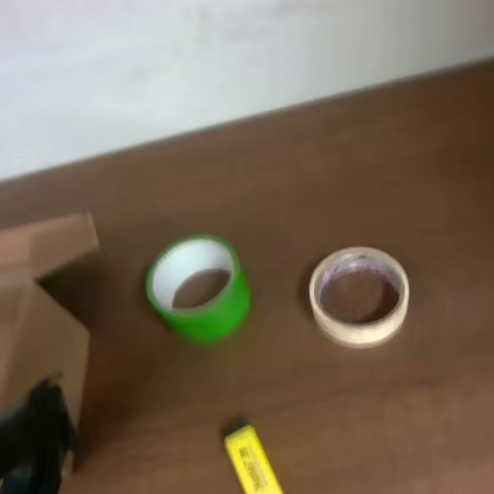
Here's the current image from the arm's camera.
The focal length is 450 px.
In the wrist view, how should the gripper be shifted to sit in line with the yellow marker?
left 3.3 cm / down 22.0 cm
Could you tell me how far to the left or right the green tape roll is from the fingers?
left 7.7 cm
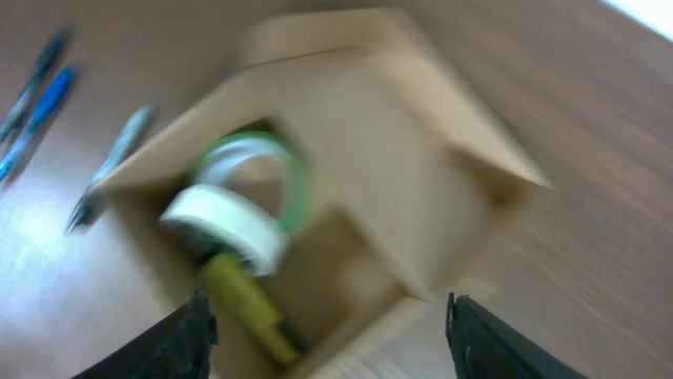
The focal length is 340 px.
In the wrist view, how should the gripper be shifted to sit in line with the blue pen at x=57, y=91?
left 29.3 cm / up 1.7 cm
